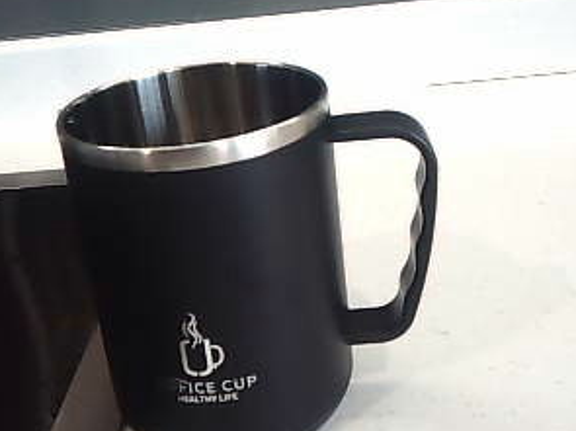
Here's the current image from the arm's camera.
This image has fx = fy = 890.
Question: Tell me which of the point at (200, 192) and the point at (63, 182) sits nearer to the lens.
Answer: the point at (200, 192)

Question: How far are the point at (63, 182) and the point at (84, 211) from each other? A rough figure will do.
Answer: ~25cm

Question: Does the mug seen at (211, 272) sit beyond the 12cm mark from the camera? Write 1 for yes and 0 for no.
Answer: 1

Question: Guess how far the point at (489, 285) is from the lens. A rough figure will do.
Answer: ~37cm

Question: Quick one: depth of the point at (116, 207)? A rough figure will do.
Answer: ~25cm

